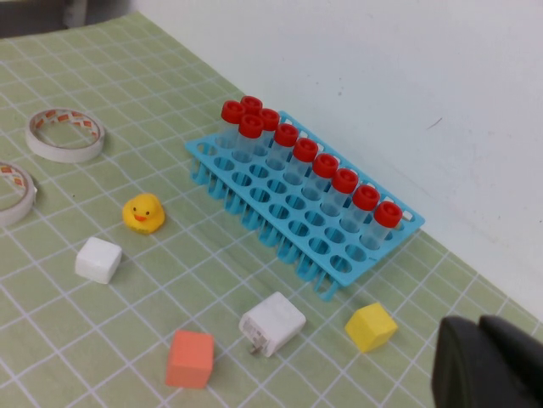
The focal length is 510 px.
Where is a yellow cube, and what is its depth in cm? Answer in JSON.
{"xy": [371, 326], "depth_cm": 54.3}
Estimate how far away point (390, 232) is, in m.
0.646
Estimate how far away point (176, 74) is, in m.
0.887
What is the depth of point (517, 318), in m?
0.684
